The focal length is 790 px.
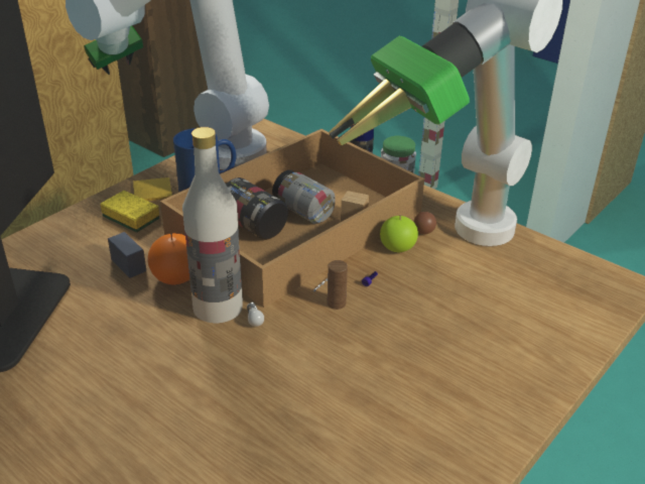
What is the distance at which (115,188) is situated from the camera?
4.939ft

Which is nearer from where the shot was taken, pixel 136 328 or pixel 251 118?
pixel 136 328

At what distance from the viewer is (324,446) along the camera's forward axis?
1008 millimetres

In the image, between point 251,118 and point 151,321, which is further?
point 251,118

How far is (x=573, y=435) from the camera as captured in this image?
2179 millimetres

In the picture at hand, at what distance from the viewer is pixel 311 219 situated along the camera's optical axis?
1385 millimetres

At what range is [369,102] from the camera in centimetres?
94.1

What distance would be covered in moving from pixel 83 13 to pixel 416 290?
809 millimetres

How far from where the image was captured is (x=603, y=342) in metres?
1.172

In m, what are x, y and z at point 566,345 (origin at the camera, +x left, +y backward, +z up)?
(-0.359, -1.166, -0.152)

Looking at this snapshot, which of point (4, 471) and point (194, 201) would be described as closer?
point (4, 471)

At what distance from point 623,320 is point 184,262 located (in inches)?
26.73

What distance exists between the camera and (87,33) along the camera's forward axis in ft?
4.919

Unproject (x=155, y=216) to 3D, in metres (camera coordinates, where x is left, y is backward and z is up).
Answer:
(0.297, -1.411, 0.046)

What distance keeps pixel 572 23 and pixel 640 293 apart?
4.395 feet

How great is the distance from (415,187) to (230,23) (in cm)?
45.2

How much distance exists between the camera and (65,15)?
226.6 centimetres
